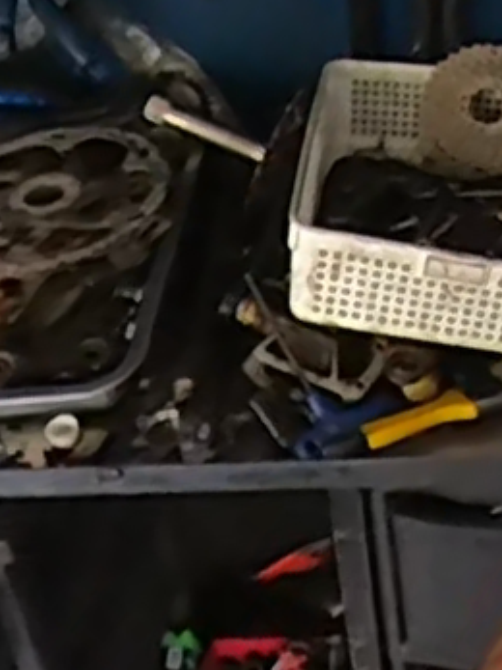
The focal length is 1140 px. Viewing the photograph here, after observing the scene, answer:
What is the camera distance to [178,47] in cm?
105.7

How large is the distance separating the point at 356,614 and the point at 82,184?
0.415m

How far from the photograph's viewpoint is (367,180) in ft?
3.256

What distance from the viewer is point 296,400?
84.3 cm

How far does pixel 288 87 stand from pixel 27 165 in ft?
0.805

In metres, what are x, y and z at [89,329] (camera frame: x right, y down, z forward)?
(-0.114, -0.006, 0.848)

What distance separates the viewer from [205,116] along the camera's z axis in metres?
1.043

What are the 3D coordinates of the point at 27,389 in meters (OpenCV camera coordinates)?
(-0.147, 0.034, 0.797)

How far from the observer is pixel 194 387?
2.881 feet

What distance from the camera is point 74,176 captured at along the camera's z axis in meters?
0.945

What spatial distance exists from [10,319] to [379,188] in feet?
1.090

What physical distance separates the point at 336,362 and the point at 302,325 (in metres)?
0.038

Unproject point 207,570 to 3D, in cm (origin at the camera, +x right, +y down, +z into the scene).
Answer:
(-5.2, 29.9, 154.3)

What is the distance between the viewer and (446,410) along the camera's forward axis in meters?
0.836

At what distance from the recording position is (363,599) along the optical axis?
0.940 m

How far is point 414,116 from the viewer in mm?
1043

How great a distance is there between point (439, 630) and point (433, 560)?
0.267 feet

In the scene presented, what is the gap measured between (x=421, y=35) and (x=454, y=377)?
350 millimetres
